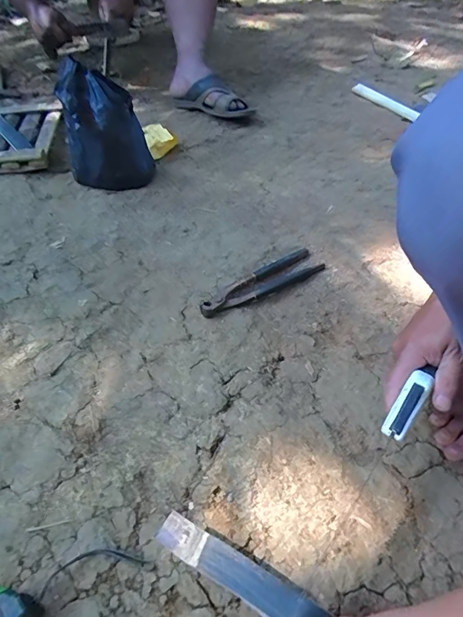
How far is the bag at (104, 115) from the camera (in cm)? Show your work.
Edges: (70, 56), (99, 189)
Physical size ~ 26.1 cm
Size in the image = sqrt((99 - 70)**2 + (189 - 56)**2) = 136 px
Focal length ~ 400 px
Depth = focal length * physical size / size in the image = 400 * 26.1 / 136 = 76.8 cm
